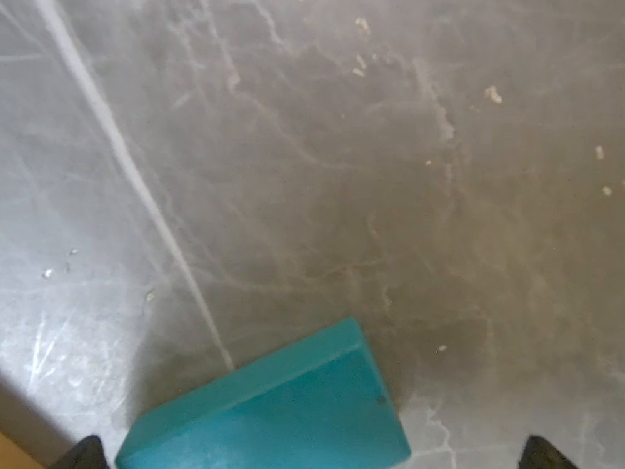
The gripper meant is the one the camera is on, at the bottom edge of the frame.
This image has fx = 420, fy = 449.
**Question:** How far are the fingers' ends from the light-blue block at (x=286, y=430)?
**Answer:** 0.009 m

